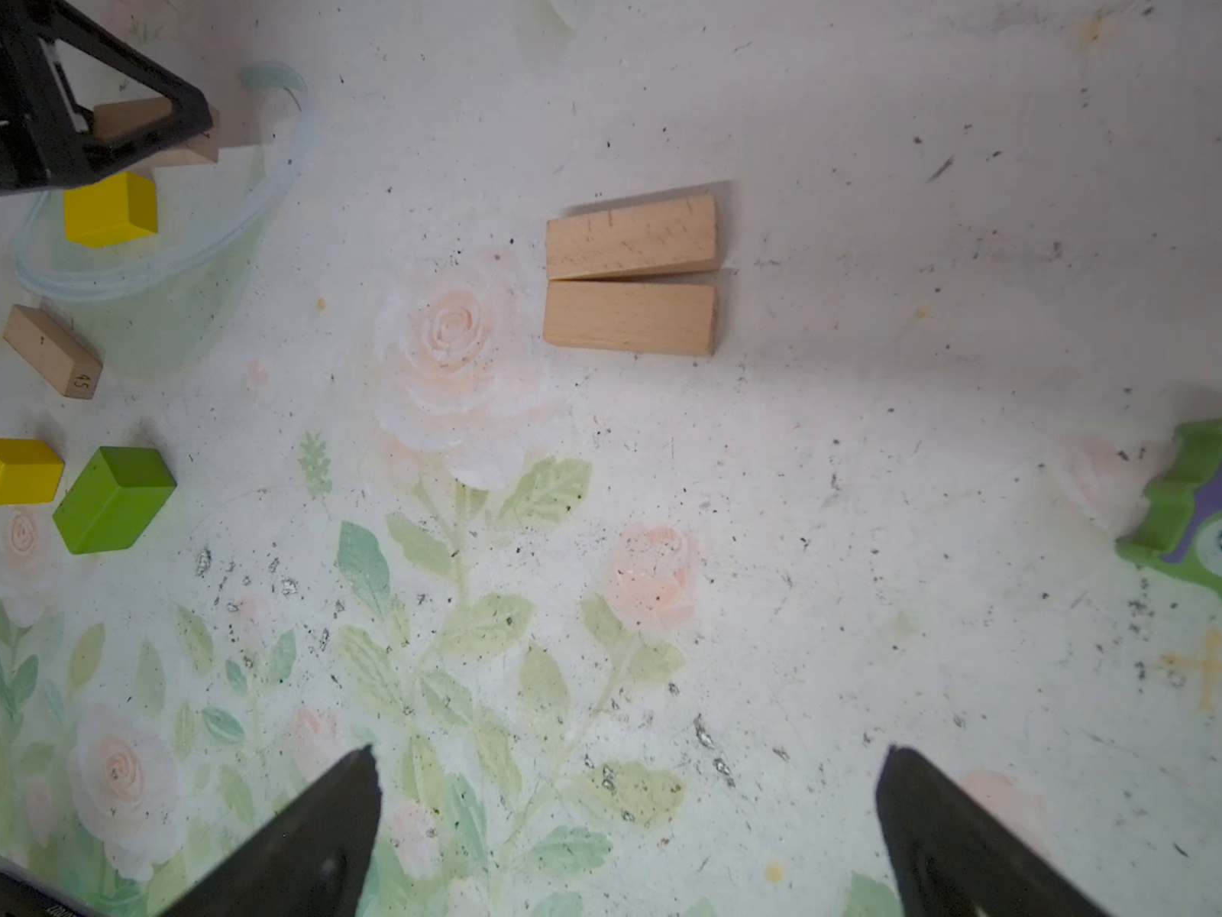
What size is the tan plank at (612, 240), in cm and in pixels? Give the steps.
Actual size ≈ 7.4 cm
Edge pixels: (546, 247), (716, 231)
Size in pixels = √((716 − 546)² + (247 − 231)²) = 171 px
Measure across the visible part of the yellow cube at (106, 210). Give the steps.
Actual size ≈ 6.1 cm
Edge pixels: (65, 220), (156, 199)
Size in pixels = √((156 − 65)² + (220 − 199)²) = 93 px
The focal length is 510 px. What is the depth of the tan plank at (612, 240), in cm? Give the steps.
Distance = focal length × actual size / size in pixels = 510 × 7.4 / 171 = 22.1 cm
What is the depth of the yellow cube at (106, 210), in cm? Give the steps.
Distance = focal length × actual size / size in pixels = 510 × 6.1 / 93 = 33.5 cm
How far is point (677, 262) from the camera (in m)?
0.210
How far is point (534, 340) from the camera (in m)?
0.246
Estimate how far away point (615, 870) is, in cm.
24.1
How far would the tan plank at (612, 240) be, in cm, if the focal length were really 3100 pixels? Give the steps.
Distance = focal length × actual size / size in pixels = 3100 × 7.4 / 171 = 134.2 cm
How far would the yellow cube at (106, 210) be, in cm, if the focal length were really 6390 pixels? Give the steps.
Distance = focal length × actual size / size in pixels = 6390 × 6.1 / 93 = 419.1 cm
